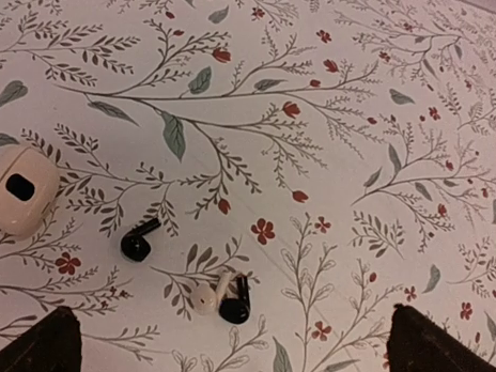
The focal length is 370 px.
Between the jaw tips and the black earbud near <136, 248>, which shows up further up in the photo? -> the black earbud near <136, 248>
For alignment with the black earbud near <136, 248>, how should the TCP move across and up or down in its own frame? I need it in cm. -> 6 centimeters to the left, then 6 centimeters down
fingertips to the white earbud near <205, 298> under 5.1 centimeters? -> no
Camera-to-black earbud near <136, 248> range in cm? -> approx. 20 centimeters
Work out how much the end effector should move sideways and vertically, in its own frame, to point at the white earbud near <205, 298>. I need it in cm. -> 2 centimeters to the left, then 8 centimeters down
